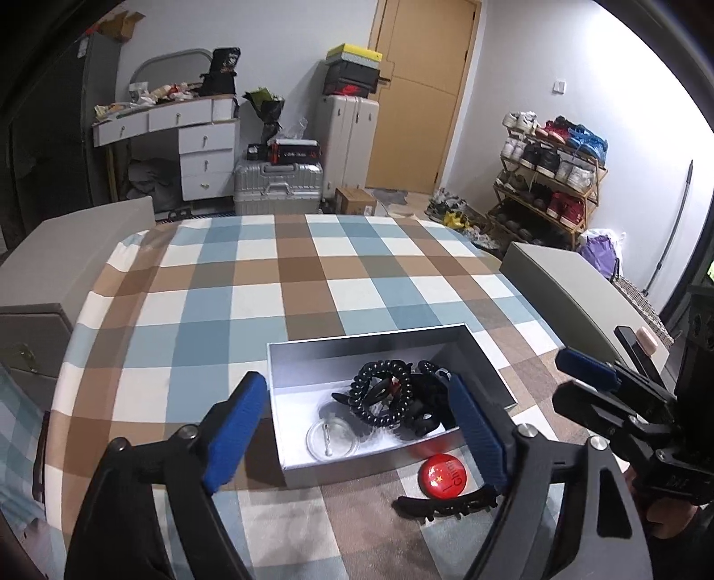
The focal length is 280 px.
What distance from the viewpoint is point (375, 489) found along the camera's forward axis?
17.8cm

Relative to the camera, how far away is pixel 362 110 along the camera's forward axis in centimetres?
128.4

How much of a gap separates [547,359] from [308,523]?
35.9cm

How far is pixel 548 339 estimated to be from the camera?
1.160ft

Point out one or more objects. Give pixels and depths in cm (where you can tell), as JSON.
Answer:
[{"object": "red round badge", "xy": [444, 475], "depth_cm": 18.5}, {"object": "grey cabinet", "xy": [66, 250]}, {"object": "black toothed hair clip", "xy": [446, 504], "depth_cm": 16.1}, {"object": "open silver box", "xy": [366, 341], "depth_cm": 22.2}, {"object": "clear round case", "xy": [332, 440]}, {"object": "shoe rack", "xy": [549, 179], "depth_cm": 108.8}]

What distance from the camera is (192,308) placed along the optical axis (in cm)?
28.9

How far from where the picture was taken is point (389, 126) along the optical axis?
1849 mm

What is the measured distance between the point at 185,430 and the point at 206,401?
0.549 feet

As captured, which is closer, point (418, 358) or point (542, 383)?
point (418, 358)

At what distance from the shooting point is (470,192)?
2058mm

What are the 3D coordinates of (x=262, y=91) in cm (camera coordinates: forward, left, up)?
(120.8, 57.1, 128.3)

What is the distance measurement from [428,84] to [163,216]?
85.85 inches

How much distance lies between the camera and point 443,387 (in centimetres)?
21.2

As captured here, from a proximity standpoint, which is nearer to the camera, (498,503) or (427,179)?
(498,503)

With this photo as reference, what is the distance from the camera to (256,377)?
0.10 m

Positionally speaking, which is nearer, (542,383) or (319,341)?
(319,341)

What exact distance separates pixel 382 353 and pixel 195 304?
0.23 meters

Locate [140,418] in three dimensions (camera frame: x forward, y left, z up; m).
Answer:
(0.173, 0.195, -0.101)
